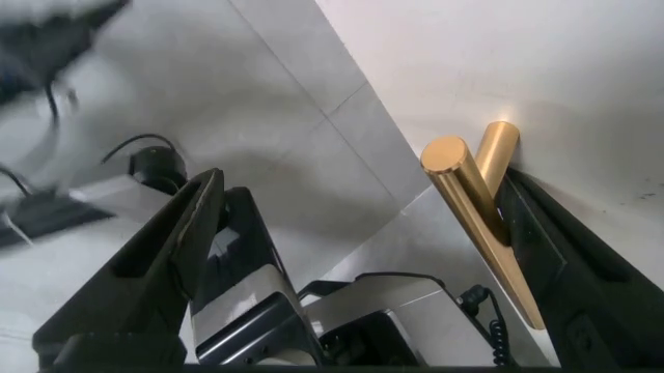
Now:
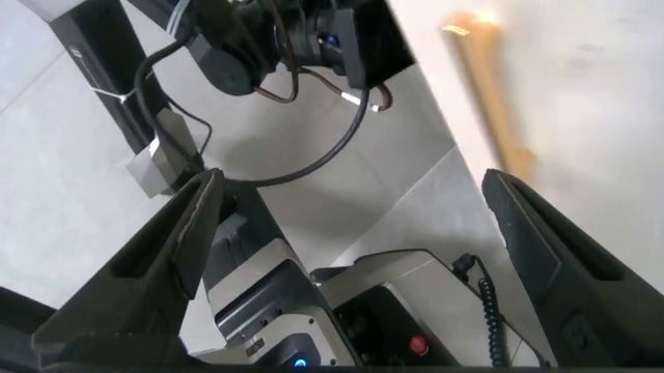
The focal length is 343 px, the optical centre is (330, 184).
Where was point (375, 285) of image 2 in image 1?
[375, 311]
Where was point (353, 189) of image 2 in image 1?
[364, 201]
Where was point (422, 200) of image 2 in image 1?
[439, 219]
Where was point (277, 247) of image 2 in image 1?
[267, 275]
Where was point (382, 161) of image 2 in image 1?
[398, 174]
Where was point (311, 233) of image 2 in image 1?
[316, 242]
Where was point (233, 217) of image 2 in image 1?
[225, 231]
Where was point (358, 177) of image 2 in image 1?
[370, 190]
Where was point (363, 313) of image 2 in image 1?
[359, 338]
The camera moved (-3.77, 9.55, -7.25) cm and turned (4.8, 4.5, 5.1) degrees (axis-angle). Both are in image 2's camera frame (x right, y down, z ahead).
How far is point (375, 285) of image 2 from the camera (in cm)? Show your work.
Match in image 1: (375, 311)
Lens distortion: small
Without the rotation = (375, 311) rotated by (-4.8, -4.5, -5.1) degrees = (362, 340)
Shift in y = 340 - 285 = 55 px
Pixels from centre = 340 - 184 = 156 px
Depth = (focal length * move down - pixels from centre * move ahead) / shift = (343 * 9.55 - 156 * (-7.25)) / 55 = (3275.65 - (-1131)) / 55 = 4406.65 / 55 = 80.1 cm
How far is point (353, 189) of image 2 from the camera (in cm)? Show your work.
Match in image 1: (364, 201)
Lens distortion: small
Without the rotation = (364, 201) rotated by (-4.8, -4.5, -5.1) degrees = (340, 228)
Shift in y = 228 - 189 = 39 px
Pixels from centre = 228 - 184 = 44 px
Depth = (focal length * move down - pixels from centre * move ahead) / shift = (343 * 9.55 - 44 * (-7.25)) / 39 = (3275.65 - (-319)) / 39 = 3594.65 / 39 = 92.2 cm
